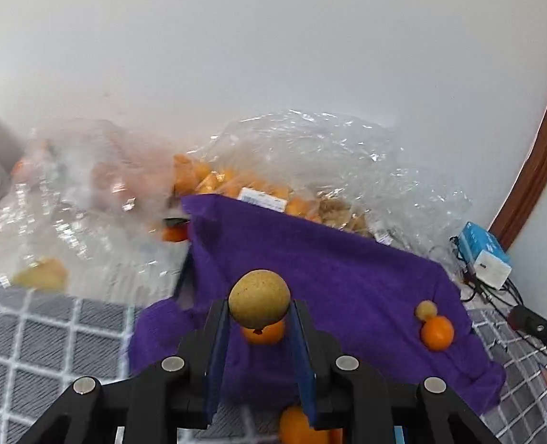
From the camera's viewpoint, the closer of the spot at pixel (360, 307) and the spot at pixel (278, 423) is the spot at pixel (278, 423).
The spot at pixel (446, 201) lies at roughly 42.5 centimeters from the camera.
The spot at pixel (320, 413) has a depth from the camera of 6.3 centimeters.
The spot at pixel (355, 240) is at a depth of 34.6 centimeters.
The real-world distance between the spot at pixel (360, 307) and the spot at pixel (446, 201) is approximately 26.5 centimeters.
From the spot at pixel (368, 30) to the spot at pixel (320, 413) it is 45.2 centimeters.
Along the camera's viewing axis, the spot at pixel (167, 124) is 38.5 centimeters out.
